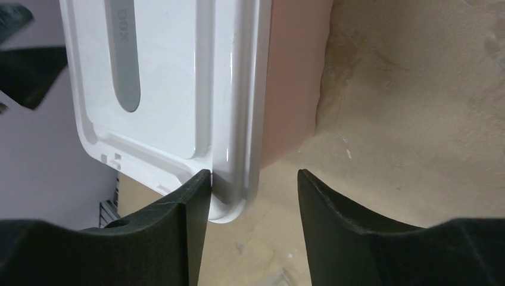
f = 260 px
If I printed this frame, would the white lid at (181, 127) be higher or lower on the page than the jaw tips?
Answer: In the frame, the white lid at (181, 127) appears higher than the jaw tips.
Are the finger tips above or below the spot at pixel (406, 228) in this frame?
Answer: In the frame, the finger tips are above the spot at pixel (406, 228).
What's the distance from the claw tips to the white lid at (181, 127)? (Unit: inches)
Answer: My estimate: 2.1 inches.
